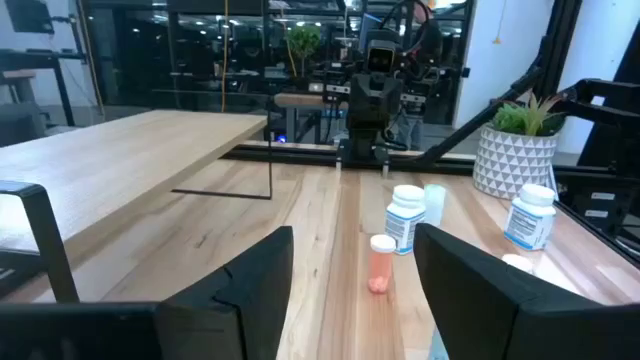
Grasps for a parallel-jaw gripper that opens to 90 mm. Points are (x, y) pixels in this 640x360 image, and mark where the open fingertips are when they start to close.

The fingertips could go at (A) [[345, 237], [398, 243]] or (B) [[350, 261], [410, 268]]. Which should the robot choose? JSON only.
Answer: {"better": "B", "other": "misses"}

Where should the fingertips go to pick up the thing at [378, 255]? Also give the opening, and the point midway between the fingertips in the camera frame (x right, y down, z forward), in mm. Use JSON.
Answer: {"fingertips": [[359, 261], [401, 268]], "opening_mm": 46, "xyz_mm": [62, 89, 354]}

